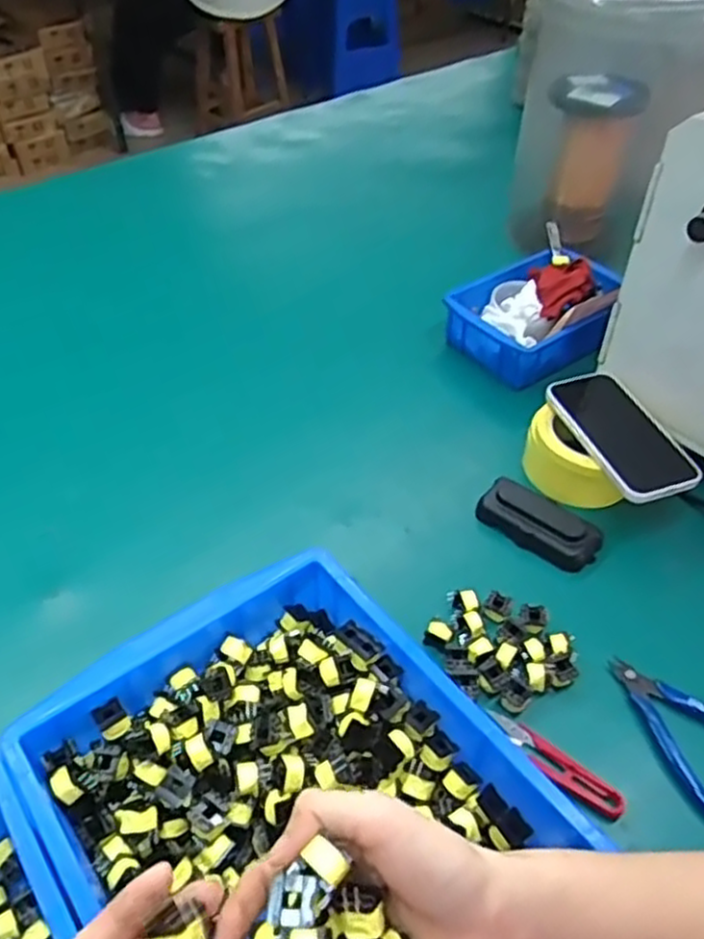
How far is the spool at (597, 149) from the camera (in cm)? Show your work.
Edge pixels: (589, 74), (586, 245)
Physical size across the view ≈ 21.5 cm
Apparent size = √((589 - 586)² + (245 - 74)²) = 171 px
Focal length ≈ 720 px
Distance = focal length × physical size / apparent size = 720 × 21.5 / 171 = 90.5 cm
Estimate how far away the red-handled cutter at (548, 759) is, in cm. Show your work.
Edge pixels: (487, 712), (625, 811)
Physical size across the view ≈ 11.6 cm
Apparent size = √((625 - 487)² + (811 - 712)²) = 170 px
Distance = focal length × physical size / apparent size = 720 × 11.6 / 170 = 49.1 cm
